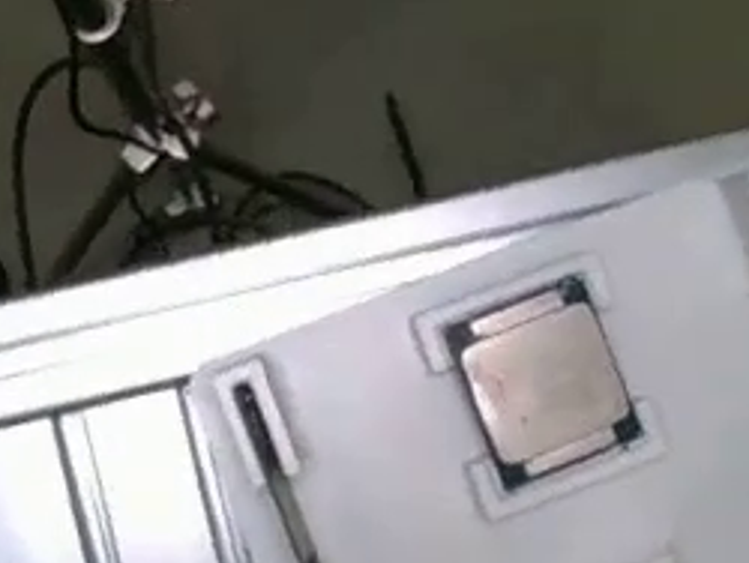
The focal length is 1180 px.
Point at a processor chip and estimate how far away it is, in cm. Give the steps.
Pixel: (534, 357)
Edges: (513, 303), (575, 462)
Span in pixels = √((575 − 513)² + (462 − 303)²) = 171 px
Physical span ≈ 5.1 cm
Depth = focal length × physical span / span in pixels = 1180 × 5.1 / 171 = 35.2 cm
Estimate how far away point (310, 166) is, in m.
1.188
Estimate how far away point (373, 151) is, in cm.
119.1
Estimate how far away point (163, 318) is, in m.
0.366
